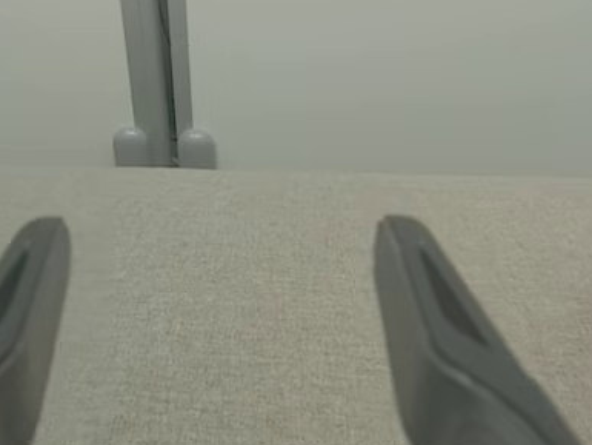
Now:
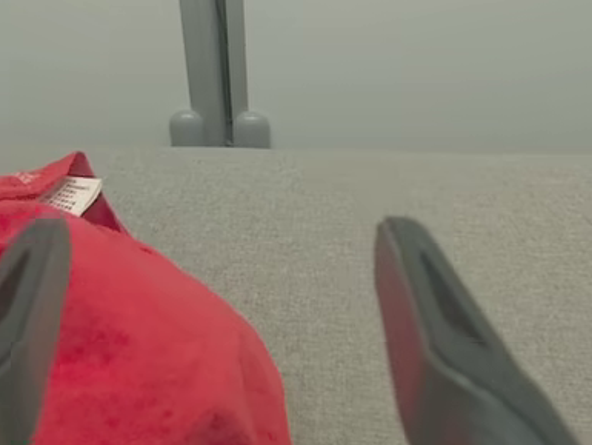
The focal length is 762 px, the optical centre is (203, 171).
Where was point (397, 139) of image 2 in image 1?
[341, 157]
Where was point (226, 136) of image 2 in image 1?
[171, 154]
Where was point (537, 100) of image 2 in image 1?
[479, 120]
